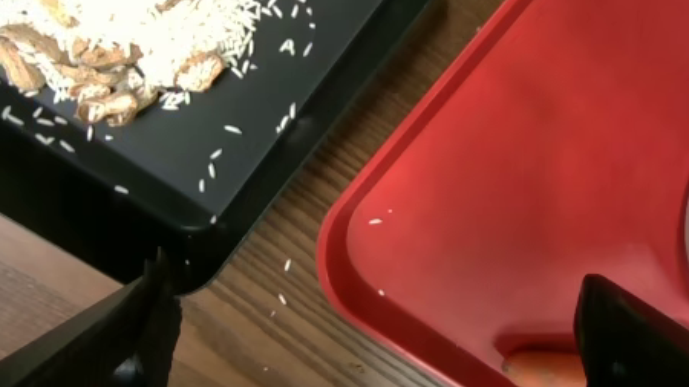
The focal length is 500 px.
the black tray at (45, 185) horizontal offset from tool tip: Left: 14 centimetres.
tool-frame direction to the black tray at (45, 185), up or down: Down.
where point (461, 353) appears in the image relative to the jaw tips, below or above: Below.
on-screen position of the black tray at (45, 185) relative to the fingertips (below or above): Above.
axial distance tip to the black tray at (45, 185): 11 centimetres.
